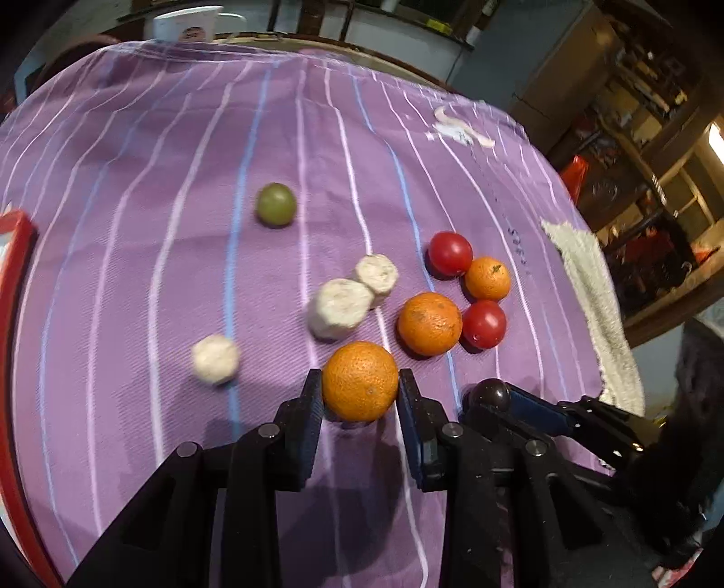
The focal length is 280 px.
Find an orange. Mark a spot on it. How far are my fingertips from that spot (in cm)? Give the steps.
Where the fingertips would meet: at (360, 376), depth ~ 13.1 cm
Orange: at (360, 381), depth ~ 10.8 cm
Ahead = object depth - fingertip depth = 10.8 - 13.1 = -2.3 cm
Right of the fingertips ~ 0.0 cm
Down from the fingertips ~ -0.4 cm
Straight-line distance = sqrt(ahead**2 + right**2 + down**2) = sqrt((-2.3)**2 + 0.0**2 + (-0.4)**2) = 2.3 cm
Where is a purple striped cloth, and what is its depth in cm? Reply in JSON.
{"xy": [135, 226], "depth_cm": 13.0}
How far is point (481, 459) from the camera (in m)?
0.064
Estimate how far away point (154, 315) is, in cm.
11.8
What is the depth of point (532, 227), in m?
0.270
